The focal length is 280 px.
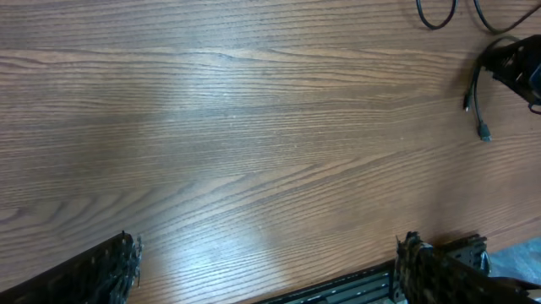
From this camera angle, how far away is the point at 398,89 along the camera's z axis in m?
0.436

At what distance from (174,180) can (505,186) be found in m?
0.662

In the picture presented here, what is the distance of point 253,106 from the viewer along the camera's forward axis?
1.186 ft

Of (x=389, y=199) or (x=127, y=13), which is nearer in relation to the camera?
(x=127, y=13)

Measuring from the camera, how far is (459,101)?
48.7cm

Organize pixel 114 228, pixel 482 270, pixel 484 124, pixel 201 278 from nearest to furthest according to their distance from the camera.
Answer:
pixel 114 228 → pixel 201 278 → pixel 484 124 → pixel 482 270

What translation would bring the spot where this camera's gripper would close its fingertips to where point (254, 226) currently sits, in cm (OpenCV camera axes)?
(-2.3, 7.3, 29.9)

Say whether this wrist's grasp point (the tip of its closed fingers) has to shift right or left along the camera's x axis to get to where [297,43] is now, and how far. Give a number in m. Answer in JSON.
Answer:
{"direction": "right", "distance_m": 0.036}

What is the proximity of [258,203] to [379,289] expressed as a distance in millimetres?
286

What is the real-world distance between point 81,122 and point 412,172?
1.621ft

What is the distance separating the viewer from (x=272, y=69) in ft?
1.185

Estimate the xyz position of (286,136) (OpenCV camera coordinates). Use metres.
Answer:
(0.022, -0.022, 0.385)

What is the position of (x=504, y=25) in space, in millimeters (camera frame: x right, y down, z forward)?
(420, -228, 490)

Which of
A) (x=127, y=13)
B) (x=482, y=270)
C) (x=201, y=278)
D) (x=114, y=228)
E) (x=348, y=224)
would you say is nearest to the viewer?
(x=127, y=13)

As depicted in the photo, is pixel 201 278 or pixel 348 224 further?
pixel 348 224

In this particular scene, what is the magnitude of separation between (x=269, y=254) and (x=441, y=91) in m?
0.397

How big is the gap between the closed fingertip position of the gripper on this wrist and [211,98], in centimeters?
27.6

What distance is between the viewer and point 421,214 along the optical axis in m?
0.506

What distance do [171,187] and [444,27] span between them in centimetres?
48.9

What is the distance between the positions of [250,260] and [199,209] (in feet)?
0.371

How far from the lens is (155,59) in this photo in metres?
0.313

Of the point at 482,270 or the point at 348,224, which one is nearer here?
the point at 348,224

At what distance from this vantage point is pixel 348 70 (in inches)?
15.73

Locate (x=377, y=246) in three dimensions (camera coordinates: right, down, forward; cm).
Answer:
(18.7, 16.6, 48.3)

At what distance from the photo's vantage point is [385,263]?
19.55 inches

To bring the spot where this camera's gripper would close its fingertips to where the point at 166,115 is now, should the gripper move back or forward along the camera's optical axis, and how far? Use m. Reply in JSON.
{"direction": "forward", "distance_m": 0.232}

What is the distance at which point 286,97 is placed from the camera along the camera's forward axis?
375 millimetres
